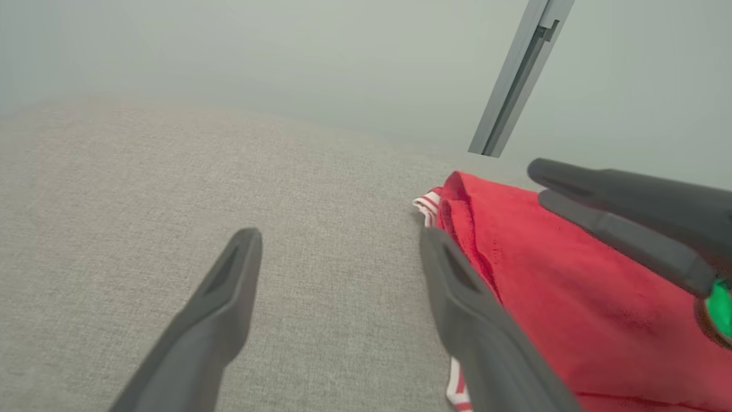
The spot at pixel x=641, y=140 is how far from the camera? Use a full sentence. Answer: The camera sees the spot at pixel x=641, y=140 at a depth of 764 millimetres.
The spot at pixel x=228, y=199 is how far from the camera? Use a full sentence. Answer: The camera sees the spot at pixel x=228, y=199 at a depth of 282 millimetres.
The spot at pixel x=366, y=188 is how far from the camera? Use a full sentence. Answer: The camera sees the spot at pixel x=366, y=188 at a depth of 337 millimetres.
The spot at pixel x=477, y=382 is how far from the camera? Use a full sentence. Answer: The camera sees the spot at pixel x=477, y=382 at a depth of 72 millimetres.
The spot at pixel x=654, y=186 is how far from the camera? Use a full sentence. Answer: The camera sees the spot at pixel x=654, y=186 at a depth of 158 millimetres.
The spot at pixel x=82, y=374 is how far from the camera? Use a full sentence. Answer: The camera sees the spot at pixel x=82, y=374 at a depth of 165 millimetres.
